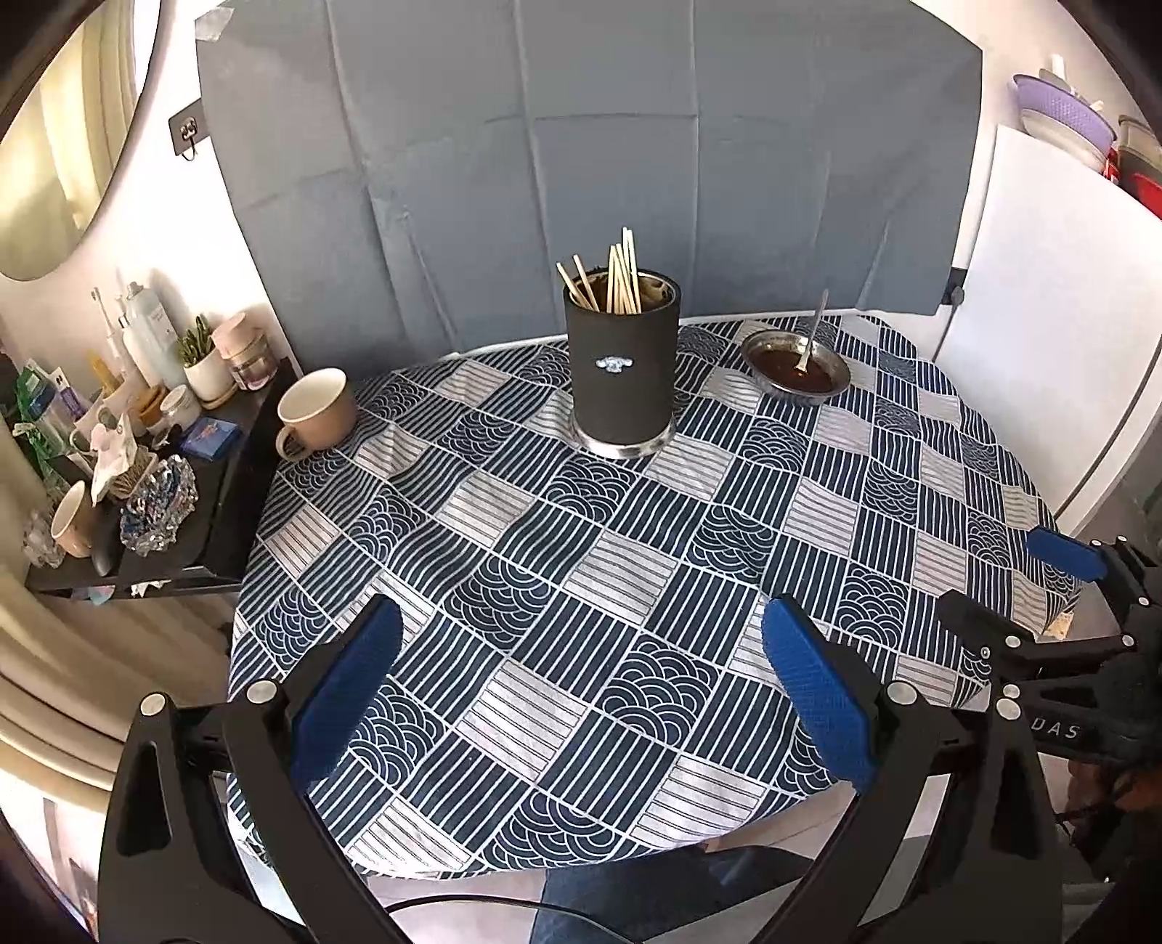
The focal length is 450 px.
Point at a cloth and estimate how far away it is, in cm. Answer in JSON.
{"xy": [582, 699], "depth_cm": 30.5}
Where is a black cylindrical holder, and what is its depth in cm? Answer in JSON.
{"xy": [619, 355], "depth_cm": 38.0}
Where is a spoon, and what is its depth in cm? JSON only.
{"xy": [805, 359], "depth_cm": 53.1}
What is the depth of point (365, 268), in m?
0.479
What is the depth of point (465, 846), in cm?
22.8
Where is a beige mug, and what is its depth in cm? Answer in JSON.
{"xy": [317, 411], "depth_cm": 44.7}
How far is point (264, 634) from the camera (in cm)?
33.6
